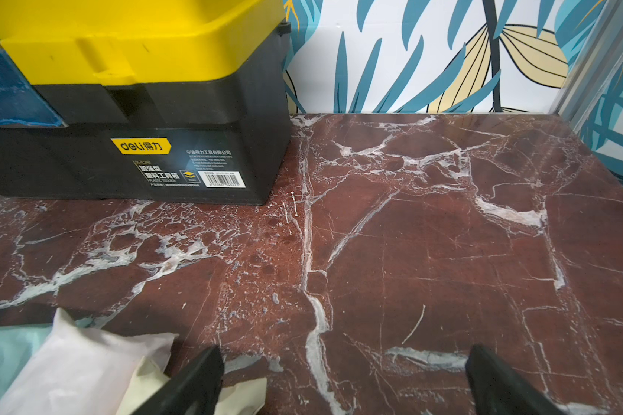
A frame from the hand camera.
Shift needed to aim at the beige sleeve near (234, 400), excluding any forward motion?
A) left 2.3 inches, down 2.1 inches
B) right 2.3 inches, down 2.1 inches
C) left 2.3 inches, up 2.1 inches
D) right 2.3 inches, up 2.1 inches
A) left 2.3 inches, down 2.1 inches
